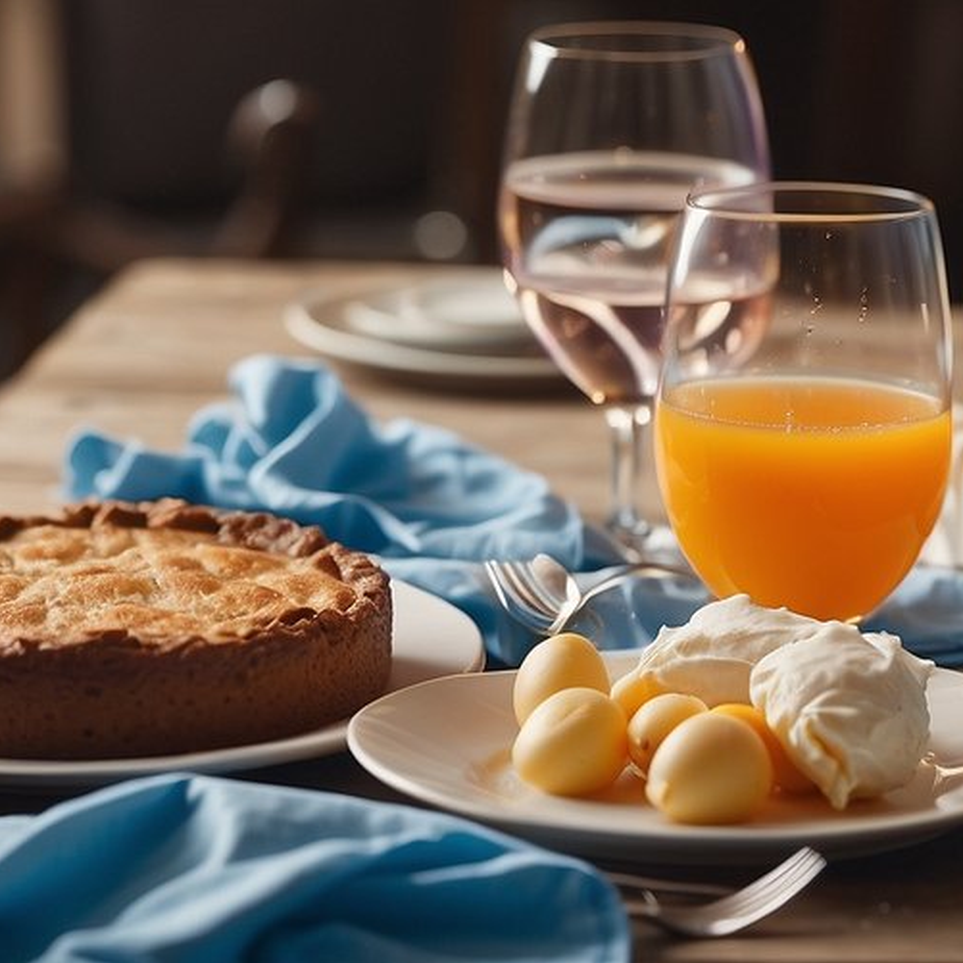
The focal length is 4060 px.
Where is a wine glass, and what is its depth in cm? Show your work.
Location: (616, 204)
Edge pixels: (619, 544), (639, 24)
Size in pixels = sqrt((639 - 619)^2 + (544 - 24)^2) = 520 px
True size ≈ 20.5 cm
Distance from the camera = focal length * true size / size in pixels = 4060 * 20.5 / 520 = 160.1 cm
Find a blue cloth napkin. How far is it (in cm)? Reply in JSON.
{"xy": [464, 518], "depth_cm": 160.9}
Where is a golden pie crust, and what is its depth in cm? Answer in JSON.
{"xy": [85, 631], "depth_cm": 131.1}
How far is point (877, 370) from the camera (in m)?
1.402
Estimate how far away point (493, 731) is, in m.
1.322
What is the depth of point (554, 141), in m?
1.600
